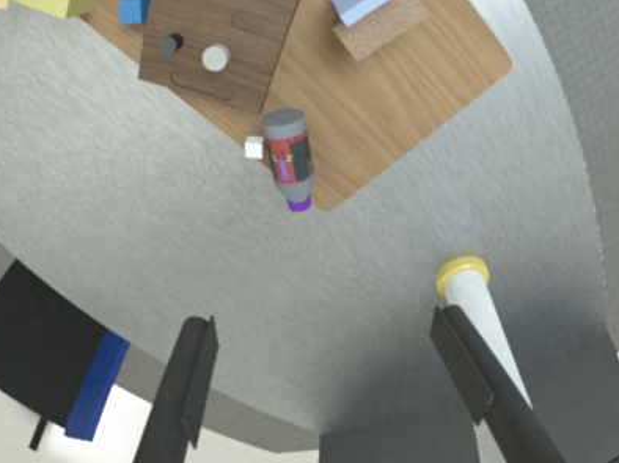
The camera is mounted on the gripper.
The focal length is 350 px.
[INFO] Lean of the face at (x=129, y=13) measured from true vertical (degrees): 90
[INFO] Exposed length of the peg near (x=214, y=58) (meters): 0.013
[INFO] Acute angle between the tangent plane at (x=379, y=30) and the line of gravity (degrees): 90
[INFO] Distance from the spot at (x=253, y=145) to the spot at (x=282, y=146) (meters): 0.050
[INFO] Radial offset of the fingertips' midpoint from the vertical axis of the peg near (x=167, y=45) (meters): 0.168
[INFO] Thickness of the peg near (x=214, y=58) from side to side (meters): 0.026
